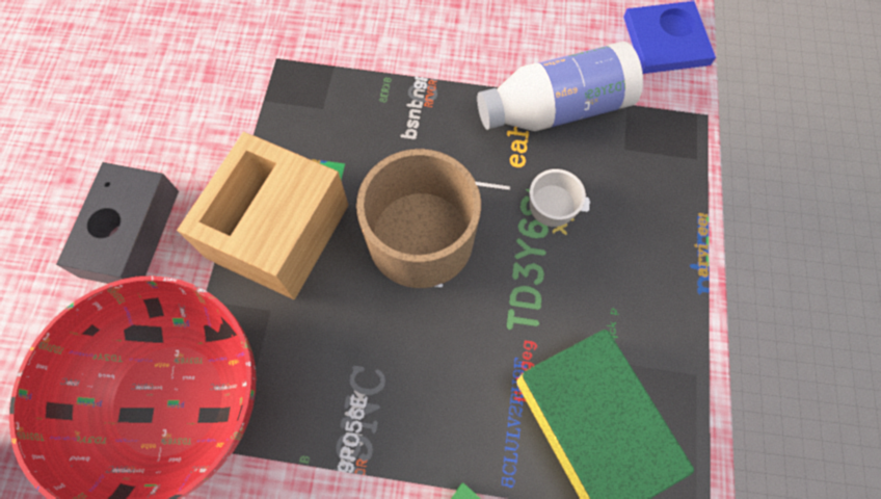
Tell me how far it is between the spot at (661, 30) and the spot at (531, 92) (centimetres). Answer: 16.0
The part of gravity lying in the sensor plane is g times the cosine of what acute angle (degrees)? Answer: 69
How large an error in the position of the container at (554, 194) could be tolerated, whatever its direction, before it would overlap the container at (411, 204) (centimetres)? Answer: 4.7
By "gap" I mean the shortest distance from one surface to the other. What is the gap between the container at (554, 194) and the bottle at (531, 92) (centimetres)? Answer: 3.8
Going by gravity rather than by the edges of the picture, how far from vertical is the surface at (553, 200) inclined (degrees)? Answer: 90
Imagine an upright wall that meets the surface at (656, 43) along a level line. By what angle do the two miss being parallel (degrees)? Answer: 90
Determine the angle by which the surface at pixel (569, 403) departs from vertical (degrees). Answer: 90
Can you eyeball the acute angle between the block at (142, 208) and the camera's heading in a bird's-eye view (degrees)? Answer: 10
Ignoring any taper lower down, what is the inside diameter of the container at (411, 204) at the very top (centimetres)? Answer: 7.6
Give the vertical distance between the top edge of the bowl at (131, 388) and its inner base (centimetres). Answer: 5.5
